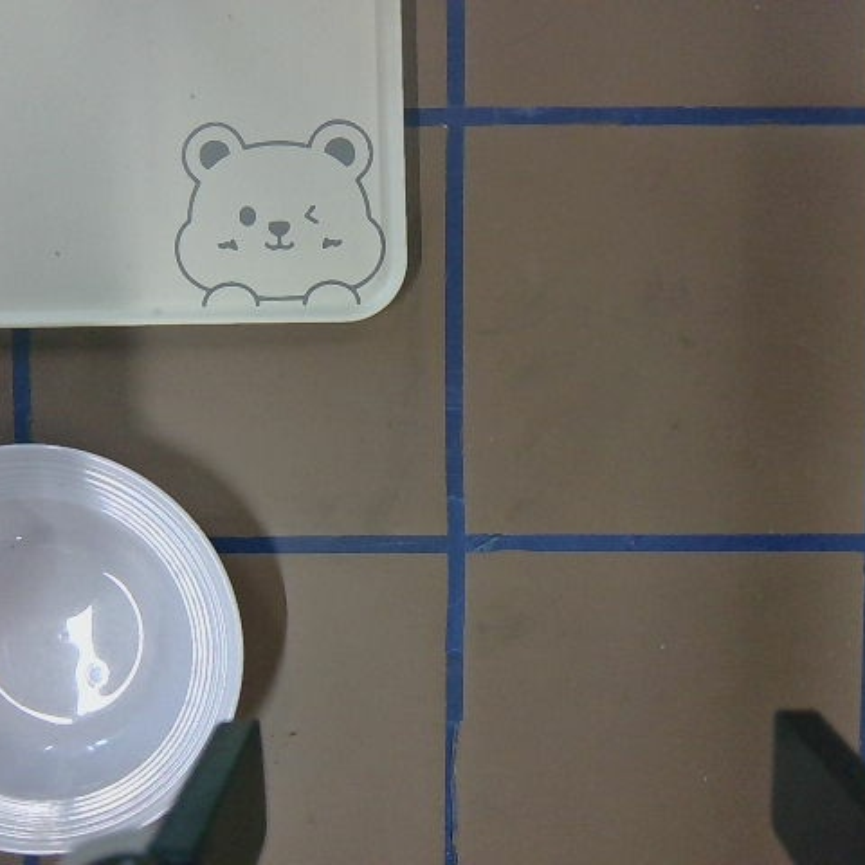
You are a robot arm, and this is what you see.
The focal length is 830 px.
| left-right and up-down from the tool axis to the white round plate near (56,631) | 237 mm to the left / 84 mm down. |
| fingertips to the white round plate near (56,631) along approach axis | 308 mm. |
